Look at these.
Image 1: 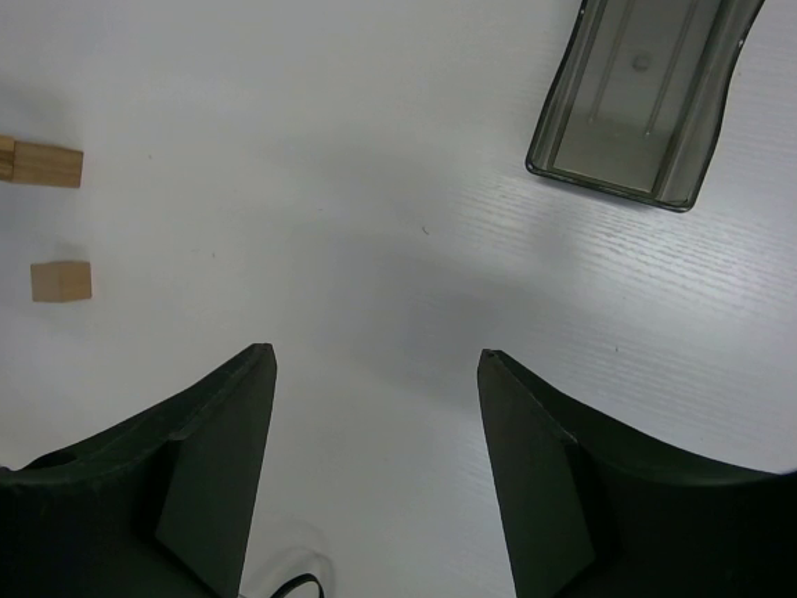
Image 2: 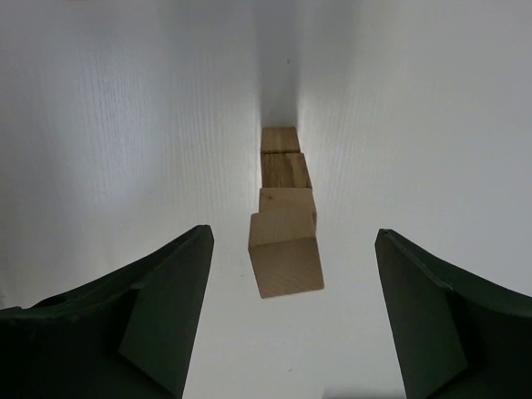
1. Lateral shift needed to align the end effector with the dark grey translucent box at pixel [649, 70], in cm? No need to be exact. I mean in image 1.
Maybe 16 cm right.
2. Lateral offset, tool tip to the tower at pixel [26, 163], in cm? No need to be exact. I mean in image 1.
Something like 25 cm left.
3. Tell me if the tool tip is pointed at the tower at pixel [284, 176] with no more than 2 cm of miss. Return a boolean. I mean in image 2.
False
